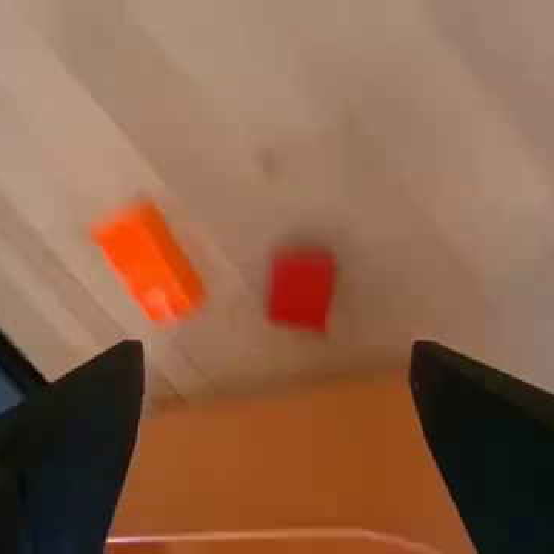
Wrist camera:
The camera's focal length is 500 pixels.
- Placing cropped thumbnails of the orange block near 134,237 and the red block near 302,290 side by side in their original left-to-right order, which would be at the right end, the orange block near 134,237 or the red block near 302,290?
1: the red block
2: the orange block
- 1
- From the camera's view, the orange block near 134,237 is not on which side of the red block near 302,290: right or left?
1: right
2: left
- 1
